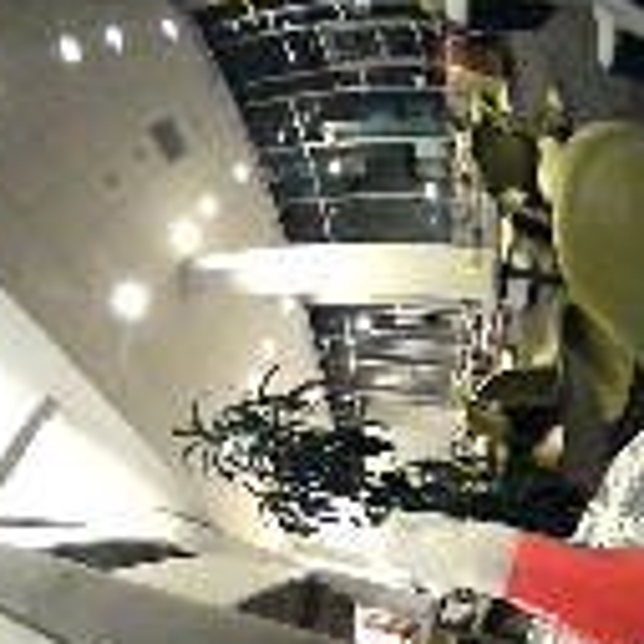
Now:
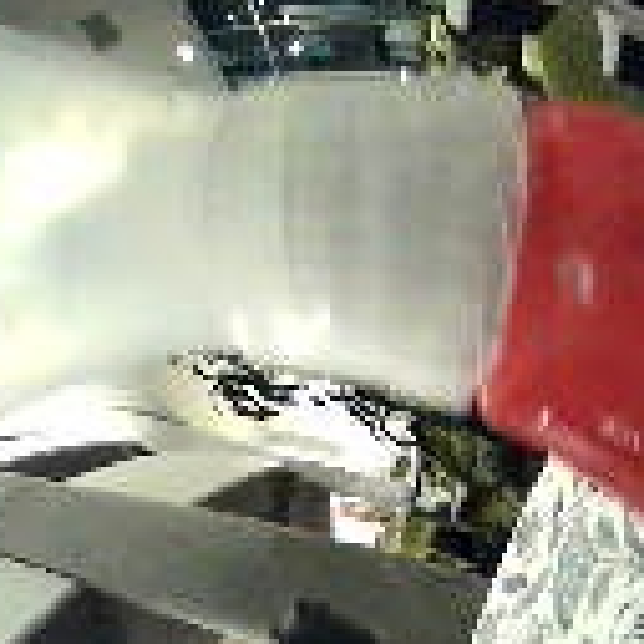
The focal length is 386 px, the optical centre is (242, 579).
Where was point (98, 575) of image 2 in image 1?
out of view
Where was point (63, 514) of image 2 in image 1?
[105, 603]
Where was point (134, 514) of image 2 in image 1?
[173, 611]
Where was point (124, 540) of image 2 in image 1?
[166, 634]
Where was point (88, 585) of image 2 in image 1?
out of view
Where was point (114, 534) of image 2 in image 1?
[157, 628]
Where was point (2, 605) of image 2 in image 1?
out of view
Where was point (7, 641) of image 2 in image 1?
out of view
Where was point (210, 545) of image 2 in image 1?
out of view
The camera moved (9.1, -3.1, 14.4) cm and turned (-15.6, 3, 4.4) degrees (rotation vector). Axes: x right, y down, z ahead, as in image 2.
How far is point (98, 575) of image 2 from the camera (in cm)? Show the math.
In image 1: out of view, so can't triangulate
Depth ≈ 207.7 cm
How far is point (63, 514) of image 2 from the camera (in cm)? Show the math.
In image 1: (105, 603)
Lens distortion: too large to triangulate
Depth ≈ 218.7 cm
